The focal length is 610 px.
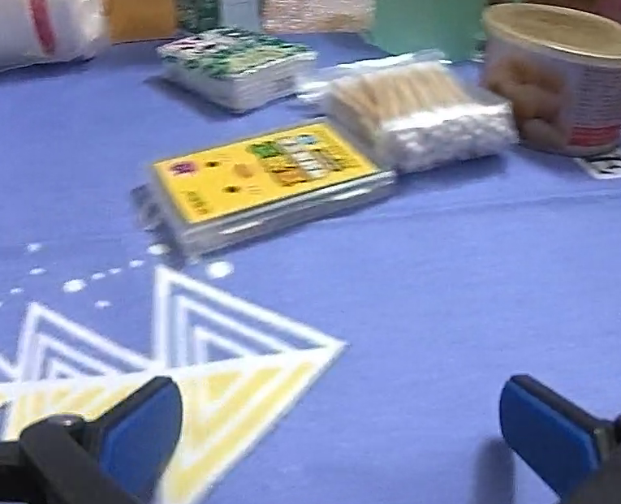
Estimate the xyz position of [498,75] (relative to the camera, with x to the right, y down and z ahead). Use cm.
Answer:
(9.0, -8.5, 27.3)

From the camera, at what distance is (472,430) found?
15.5cm

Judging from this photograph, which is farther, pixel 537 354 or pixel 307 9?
pixel 307 9

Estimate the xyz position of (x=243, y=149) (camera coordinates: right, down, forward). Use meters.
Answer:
(-0.028, -0.041, 0.243)

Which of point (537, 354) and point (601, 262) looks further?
point (601, 262)

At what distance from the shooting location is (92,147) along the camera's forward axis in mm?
266

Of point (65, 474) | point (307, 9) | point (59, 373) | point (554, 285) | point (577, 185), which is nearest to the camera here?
point (65, 474)

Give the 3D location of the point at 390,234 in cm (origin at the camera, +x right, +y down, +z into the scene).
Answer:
(2.9, -0.6, 21.9)

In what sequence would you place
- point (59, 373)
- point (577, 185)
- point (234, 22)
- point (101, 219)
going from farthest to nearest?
point (234, 22), point (577, 185), point (101, 219), point (59, 373)

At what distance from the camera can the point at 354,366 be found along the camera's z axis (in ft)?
0.56

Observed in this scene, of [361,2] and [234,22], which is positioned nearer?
[234,22]

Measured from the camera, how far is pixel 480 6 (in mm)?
355

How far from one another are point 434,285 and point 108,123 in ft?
0.59

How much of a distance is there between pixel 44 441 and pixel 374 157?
0.602ft

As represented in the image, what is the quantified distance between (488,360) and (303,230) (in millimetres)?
82

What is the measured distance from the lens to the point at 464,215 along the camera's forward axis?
0.748ft

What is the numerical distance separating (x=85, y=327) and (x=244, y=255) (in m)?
0.06

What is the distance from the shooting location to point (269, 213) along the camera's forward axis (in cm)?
21.4

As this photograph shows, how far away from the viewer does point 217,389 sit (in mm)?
165

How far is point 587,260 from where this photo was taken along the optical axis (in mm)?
207

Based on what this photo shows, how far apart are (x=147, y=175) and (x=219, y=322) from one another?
0.298 feet

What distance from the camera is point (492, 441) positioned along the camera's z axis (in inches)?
5.99

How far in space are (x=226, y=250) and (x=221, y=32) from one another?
0.17 metres
